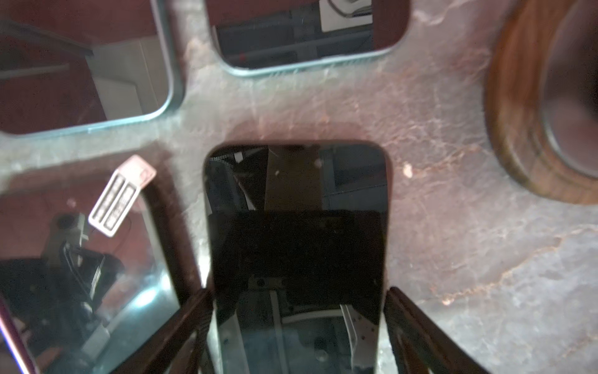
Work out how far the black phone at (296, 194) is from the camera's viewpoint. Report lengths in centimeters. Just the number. 8.4
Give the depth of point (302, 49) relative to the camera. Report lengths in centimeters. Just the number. 7.4
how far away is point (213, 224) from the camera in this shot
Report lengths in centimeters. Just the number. 8.6
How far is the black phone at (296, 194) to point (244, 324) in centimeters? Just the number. 5.8
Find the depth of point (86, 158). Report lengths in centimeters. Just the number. 8.5
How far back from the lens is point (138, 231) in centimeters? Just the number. 8.2
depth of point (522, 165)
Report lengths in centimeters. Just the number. 8.5
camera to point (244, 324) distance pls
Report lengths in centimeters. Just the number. 9.1
